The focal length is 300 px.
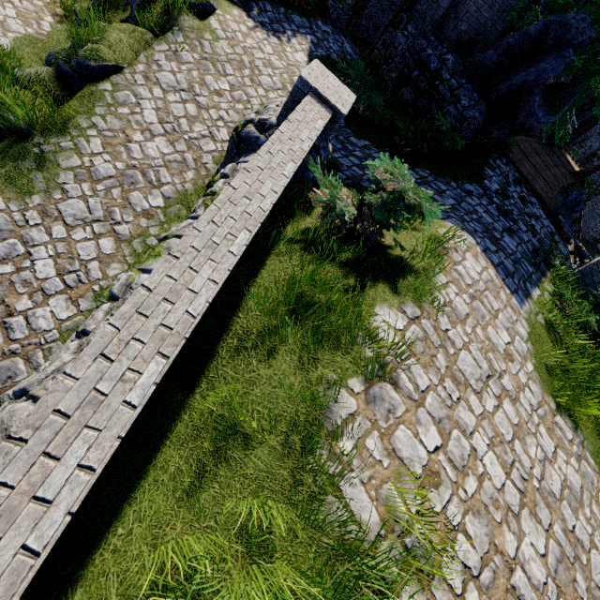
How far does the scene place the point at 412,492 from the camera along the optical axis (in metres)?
2.70

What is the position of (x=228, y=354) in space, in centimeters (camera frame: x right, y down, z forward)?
(-76, 58, 319)

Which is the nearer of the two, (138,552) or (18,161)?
(138,552)

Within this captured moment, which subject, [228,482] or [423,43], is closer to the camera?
[228,482]

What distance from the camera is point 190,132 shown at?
23.1ft

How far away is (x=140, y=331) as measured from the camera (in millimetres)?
2125

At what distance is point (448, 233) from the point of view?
515cm

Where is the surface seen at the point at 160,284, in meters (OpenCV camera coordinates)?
(-1.09, -0.12, 2.34)

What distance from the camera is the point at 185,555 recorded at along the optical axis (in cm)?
205

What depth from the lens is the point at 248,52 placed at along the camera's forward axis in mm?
8617

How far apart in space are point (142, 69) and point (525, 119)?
1055 cm

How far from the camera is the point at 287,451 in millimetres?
2598

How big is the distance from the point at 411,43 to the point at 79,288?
484 inches

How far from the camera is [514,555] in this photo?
2984 millimetres

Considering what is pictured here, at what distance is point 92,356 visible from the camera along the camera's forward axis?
1.92 meters

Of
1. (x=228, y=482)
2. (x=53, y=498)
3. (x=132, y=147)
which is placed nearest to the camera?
(x=53, y=498)

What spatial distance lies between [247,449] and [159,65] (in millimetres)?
8722

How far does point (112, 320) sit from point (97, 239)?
4.51m

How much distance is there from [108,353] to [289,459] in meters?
1.65

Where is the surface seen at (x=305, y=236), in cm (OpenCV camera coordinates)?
(8, -95, 452)

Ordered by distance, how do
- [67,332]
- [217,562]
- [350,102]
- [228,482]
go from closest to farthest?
[217,562], [228,482], [67,332], [350,102]

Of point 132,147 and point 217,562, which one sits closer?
point 217,562

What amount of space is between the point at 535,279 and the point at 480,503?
5823 mm
